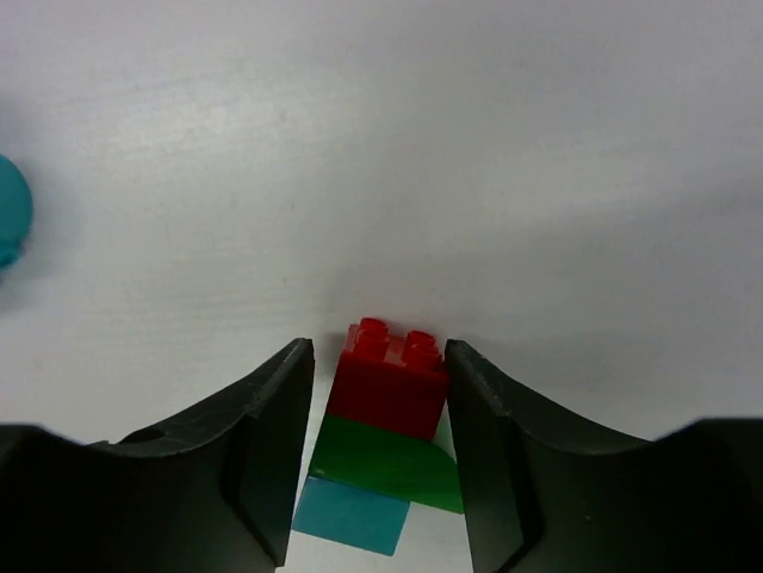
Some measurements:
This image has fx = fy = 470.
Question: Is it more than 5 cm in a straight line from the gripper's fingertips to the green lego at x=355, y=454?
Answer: no

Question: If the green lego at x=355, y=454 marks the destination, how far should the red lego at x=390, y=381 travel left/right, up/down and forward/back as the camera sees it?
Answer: 1.0 cm to the left / 2.2 cm down / 0.4 cm forward

